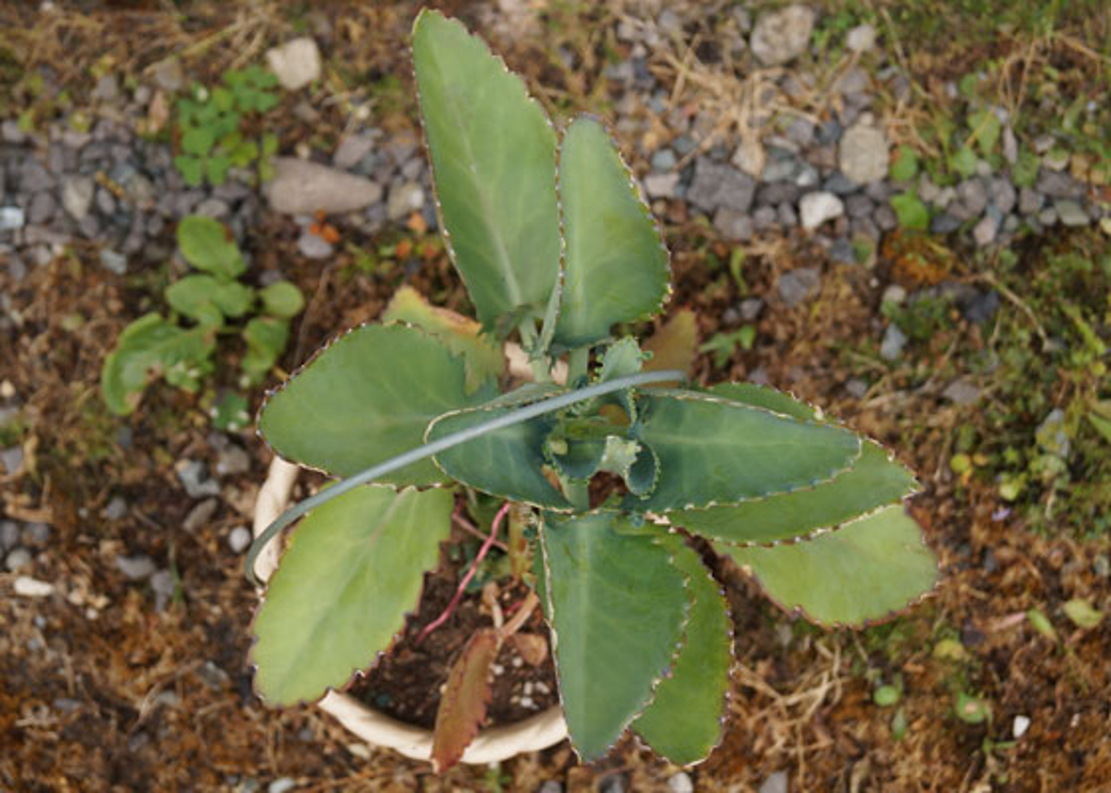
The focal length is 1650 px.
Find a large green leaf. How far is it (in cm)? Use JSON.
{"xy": [489, 169], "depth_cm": 65.1}
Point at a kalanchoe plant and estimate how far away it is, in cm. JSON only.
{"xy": [564, 447], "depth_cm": 64.2}
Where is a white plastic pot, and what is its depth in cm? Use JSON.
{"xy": [370, 716], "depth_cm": 81.6}
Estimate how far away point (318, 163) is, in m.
0.95
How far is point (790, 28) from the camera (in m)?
0.95
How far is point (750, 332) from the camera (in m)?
0.92
